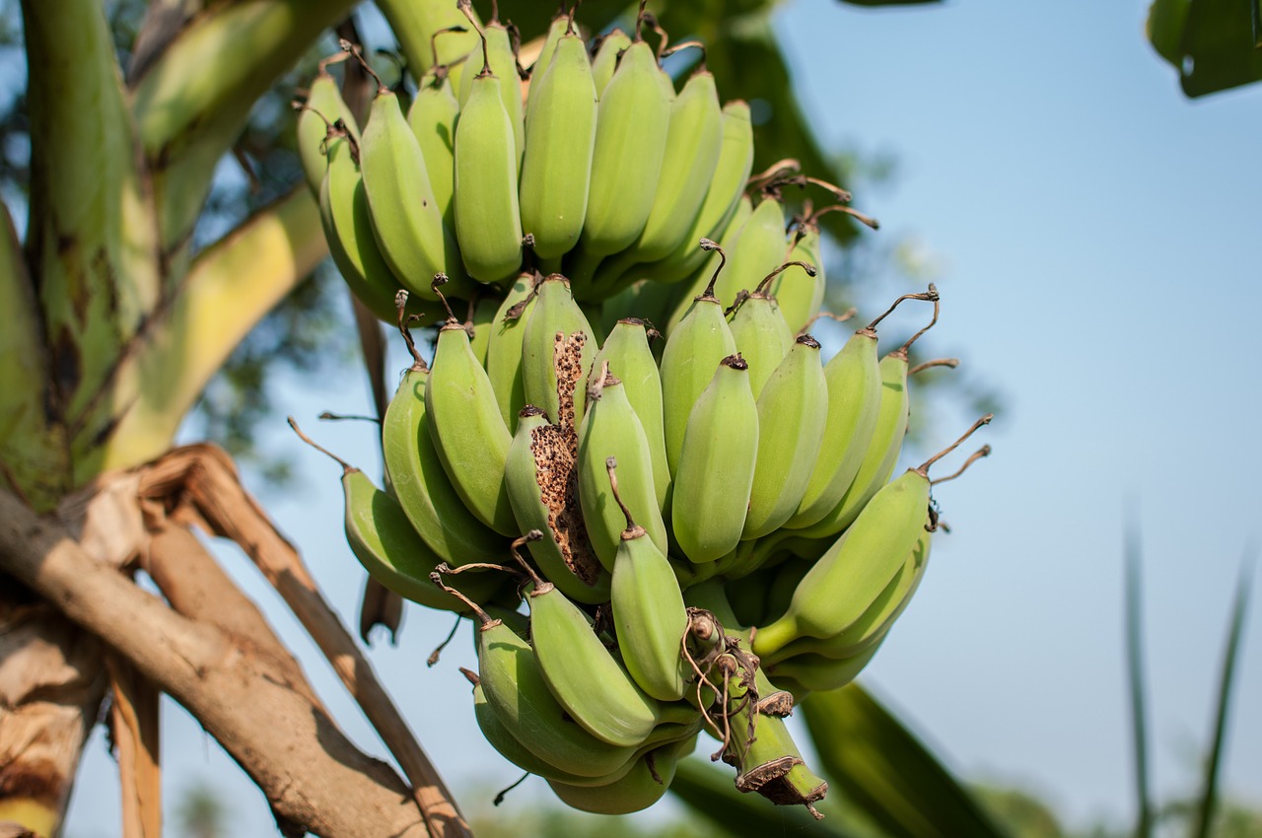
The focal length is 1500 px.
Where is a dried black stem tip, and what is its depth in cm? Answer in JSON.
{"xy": [617, 498], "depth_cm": 61.5}
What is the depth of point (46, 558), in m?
0.833
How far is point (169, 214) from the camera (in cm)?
98.9
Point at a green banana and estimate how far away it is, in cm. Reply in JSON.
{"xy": [486, 176], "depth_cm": 72.9}
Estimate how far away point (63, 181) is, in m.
0.927
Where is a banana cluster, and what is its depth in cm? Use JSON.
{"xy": [652, 529], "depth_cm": 63.7}
